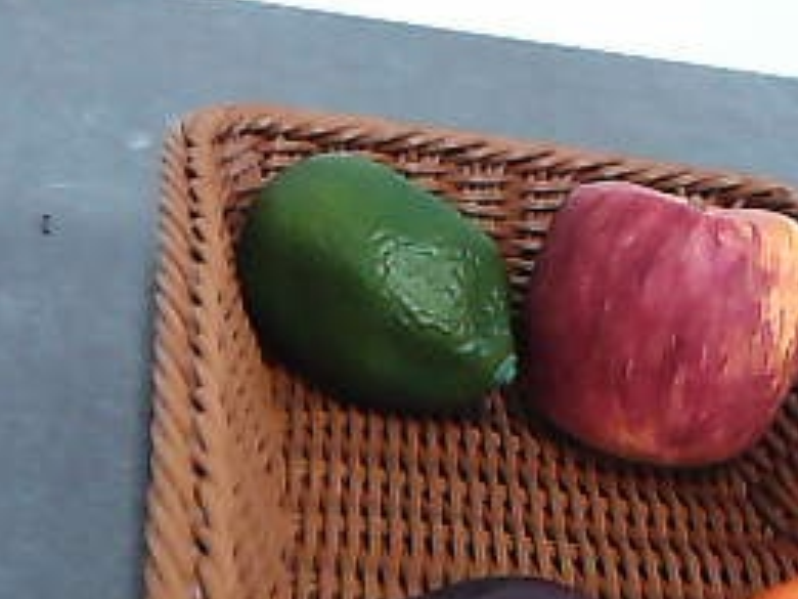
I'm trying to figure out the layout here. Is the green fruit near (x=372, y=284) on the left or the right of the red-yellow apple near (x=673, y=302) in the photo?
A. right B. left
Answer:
B
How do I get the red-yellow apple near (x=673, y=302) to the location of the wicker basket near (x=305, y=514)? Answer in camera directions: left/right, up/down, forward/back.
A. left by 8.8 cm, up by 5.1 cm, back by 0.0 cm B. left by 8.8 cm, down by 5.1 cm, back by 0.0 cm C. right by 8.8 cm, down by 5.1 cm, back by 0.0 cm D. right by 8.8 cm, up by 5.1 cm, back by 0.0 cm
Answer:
B
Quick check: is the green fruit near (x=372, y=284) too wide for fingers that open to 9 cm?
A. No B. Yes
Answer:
A
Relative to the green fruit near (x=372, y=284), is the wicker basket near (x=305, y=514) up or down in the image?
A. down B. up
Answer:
A
